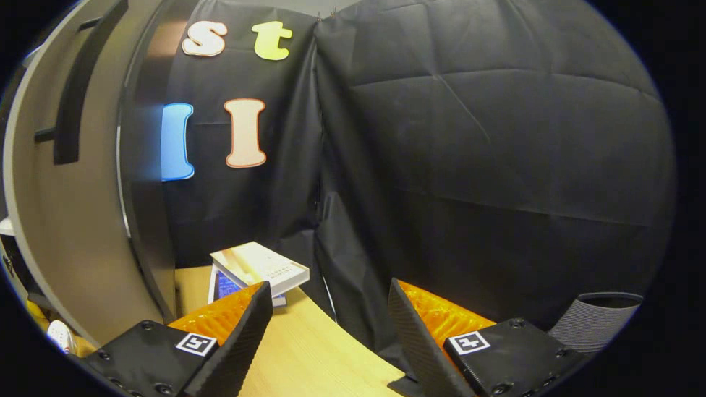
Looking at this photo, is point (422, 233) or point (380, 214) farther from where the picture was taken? Point (380, 214) is the farther one.
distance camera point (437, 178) 56.6 cm from the camera.
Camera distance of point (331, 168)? It's roughly 89.5 cm from the lens.
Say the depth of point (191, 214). Somewhere near 64.4 cm.
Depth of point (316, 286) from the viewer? I'd estimate 94.5 cm.
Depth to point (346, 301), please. The depth is 90.2 cm.
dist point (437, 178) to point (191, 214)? Around 78.5 cm, point to point.
